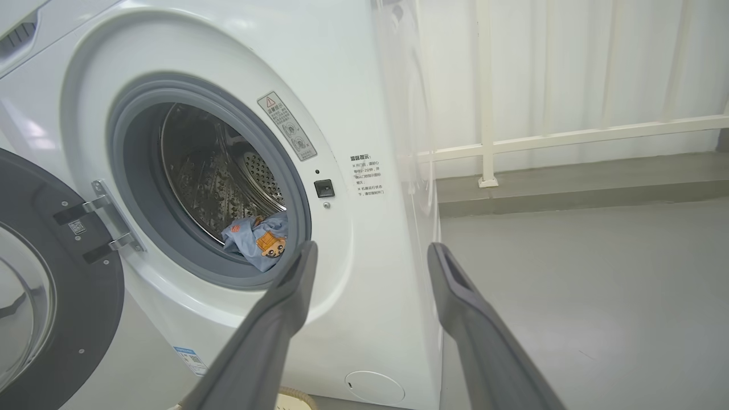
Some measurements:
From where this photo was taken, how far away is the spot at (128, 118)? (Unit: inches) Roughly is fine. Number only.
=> 14
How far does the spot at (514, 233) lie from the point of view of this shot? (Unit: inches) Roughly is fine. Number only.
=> 36
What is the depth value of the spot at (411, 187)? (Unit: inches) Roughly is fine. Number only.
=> 13
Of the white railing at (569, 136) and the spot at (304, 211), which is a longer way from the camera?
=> white railing at (569, 136)
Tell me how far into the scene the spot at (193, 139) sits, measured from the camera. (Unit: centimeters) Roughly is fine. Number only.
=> 62
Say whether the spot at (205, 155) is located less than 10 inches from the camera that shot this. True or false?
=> False.
